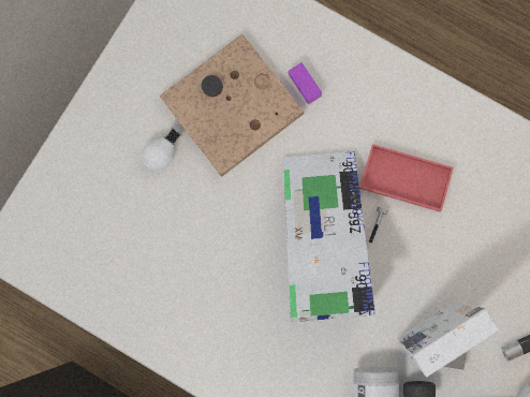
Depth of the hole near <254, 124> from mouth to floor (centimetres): 1.5
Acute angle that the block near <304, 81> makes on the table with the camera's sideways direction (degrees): 57
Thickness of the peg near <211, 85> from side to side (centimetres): 2.6
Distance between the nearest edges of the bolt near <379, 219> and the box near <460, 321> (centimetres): 11.2
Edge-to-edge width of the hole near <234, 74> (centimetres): 1.2
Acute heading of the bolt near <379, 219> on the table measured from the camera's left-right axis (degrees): 68
